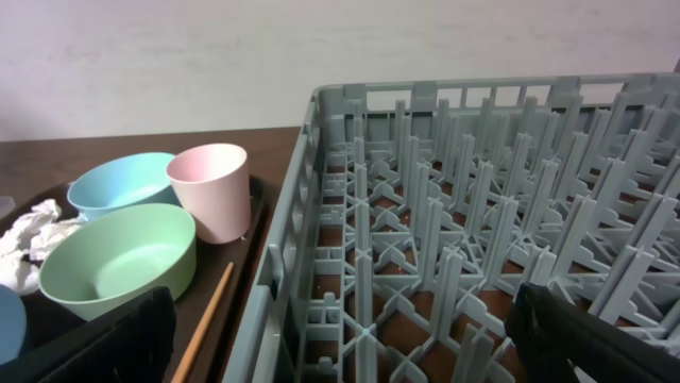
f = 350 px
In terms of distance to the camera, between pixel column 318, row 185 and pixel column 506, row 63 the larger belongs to pixel column 506, row 63.
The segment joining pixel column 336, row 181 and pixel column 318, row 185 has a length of 2.2 inches.
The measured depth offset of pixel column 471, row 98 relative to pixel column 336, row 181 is 2.9 inches.
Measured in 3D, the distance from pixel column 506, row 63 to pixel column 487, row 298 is 16.8 inches.
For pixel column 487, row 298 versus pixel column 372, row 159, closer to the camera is pixel column 487, row 298.
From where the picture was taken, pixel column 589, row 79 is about 16.9 inches away.
